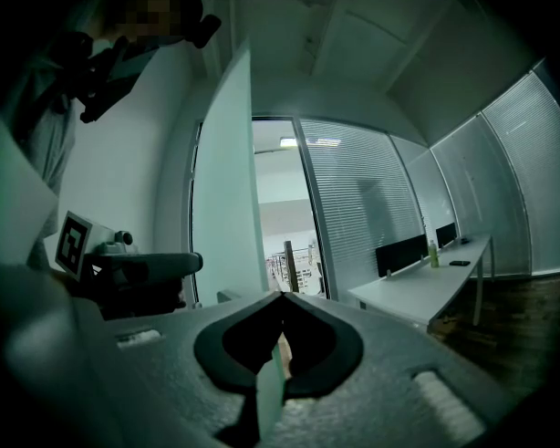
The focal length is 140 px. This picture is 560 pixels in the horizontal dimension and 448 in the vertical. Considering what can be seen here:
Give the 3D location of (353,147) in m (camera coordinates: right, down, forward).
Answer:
(0.702, -0.737, 1.120)

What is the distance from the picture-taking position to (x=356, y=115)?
1171 millimetres

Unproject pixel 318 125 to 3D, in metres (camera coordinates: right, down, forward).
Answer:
(0.367, -0.947, 1.122)

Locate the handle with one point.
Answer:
[151, 265]

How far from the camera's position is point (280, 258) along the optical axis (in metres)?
2.742

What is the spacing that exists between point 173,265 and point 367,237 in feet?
3.756

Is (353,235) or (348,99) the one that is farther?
(348,99)

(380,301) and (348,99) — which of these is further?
(348,99)

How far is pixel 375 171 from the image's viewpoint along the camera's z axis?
110.0 cm

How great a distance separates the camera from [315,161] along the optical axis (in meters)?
1.023

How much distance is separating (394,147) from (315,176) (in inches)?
49.17

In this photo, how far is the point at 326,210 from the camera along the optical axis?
3.124ft

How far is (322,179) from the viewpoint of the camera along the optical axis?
39.33 inches

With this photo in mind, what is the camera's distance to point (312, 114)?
3.585 ft

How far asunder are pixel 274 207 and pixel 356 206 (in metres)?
1.917

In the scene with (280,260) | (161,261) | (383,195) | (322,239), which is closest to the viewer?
(161,261)

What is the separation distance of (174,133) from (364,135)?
1855 millimetres

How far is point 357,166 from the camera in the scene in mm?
1078
